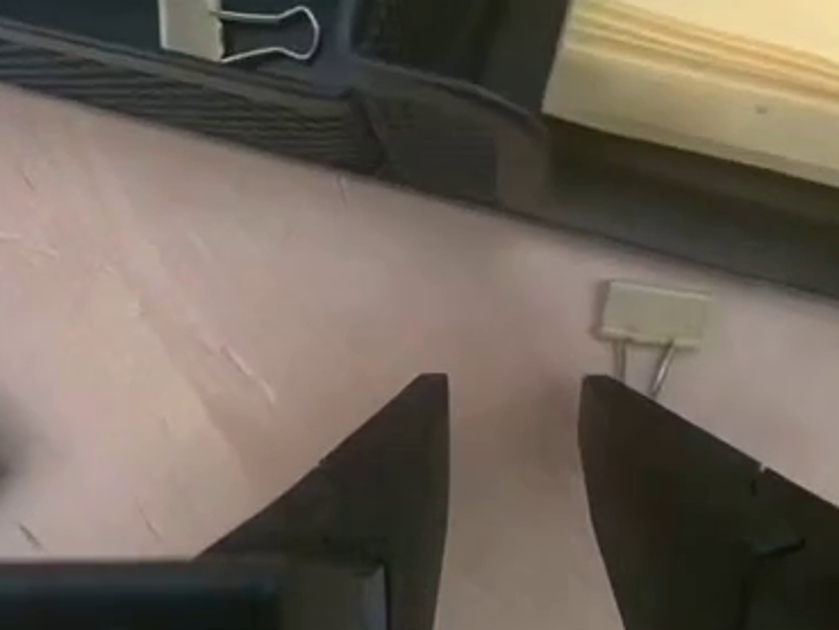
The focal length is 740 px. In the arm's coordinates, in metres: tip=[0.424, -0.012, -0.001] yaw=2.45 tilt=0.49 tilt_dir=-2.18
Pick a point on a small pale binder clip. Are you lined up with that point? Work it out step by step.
Small pale binder clip: pixel (226, 21)
Spot straight below the gripper: (526, 411)
Gap right in the picture ≈ -0.049 m
Gap up in the picture ≈ 0.064 m
Picture right, in the arm's axes = (cos(yaw), sin(yaw)) = (cos(2.45), sin(2.45)) = (-0.770, 0.638)
Picture up, in the arm's axes = (-sin(yaw), cos(yaw)) = (-0.638, -0.770)
Move = gap right · picture right + gap up · picture up = -0.049 · (-0.770, 0.638) + 0.064 · (-0.638, -0.770) = (-0.003, -0.081) m
Target = tip + move = (0.424, -0.012) + (-0.003, -0.081) = (0.421, -0.093) m
Length of the move = √((-0.003)² + (-0.081)²) = 0.081 m
Lined up (within 0.02 m)? 0.081 ≥ 0.02, so no
